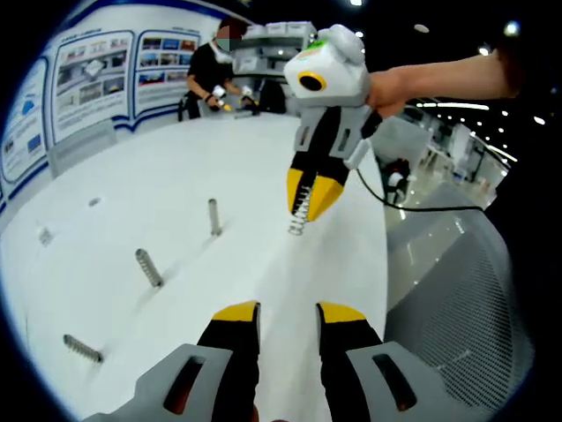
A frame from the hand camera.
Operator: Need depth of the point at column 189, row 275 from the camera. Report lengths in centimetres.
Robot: The point at column 189, row 275 appears at a camera distance of 20.4 cm.
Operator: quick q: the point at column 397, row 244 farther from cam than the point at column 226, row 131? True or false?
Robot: False.
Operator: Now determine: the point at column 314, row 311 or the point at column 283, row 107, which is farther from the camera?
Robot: Of the point at column 314, row 311 and the point at column 283, row 107, the one with the larger depth is the point at column 283, row 107.
